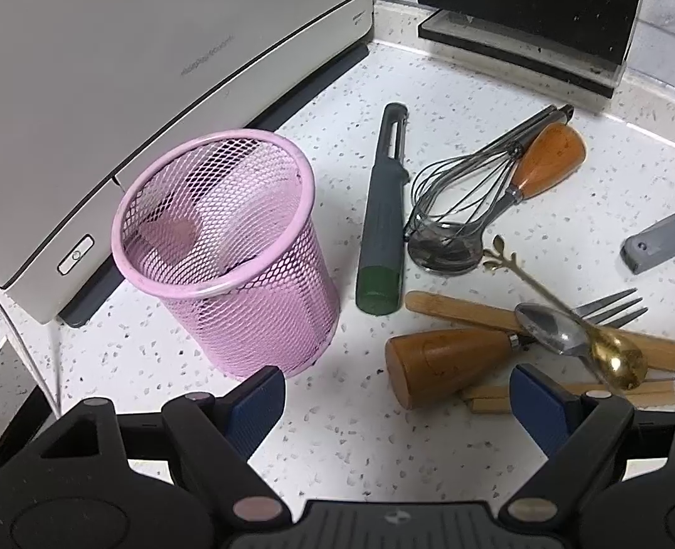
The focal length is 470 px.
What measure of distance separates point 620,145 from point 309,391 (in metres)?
0.287

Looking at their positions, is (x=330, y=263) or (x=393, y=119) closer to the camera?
(x=330, y=263)

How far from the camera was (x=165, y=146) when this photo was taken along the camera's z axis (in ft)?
0.929

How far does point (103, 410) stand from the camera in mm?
89

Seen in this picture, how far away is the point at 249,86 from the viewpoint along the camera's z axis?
0.319m

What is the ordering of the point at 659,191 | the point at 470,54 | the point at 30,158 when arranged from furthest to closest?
the point at 470,54 > the point at 659,191 > the point at 30,158

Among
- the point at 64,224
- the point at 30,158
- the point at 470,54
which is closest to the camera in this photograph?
the point at 30,158

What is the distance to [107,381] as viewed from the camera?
255 millimetres

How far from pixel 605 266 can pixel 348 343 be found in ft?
0.522

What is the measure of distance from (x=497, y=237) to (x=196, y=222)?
0.565 feet

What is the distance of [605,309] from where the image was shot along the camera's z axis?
9.31 inches

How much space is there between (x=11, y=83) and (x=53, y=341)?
17.2 cm

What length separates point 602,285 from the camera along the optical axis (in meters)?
0.245

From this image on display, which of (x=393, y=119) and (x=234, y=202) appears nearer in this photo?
(x=234, y=202)

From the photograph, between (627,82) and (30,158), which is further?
(627,82)

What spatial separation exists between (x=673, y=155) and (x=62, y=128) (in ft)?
1.383

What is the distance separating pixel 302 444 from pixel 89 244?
175 mm

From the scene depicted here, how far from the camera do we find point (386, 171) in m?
0.294

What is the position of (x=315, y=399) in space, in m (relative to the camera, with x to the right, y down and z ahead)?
(-0.012, 0.064, 0.235)

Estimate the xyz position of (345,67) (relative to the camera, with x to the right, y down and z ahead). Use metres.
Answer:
(0.004, -0.184, 0.394)

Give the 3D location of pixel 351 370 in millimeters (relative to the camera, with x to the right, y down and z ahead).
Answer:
(7, 49, 241)

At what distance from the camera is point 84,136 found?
0.752ft

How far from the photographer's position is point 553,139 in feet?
0.887
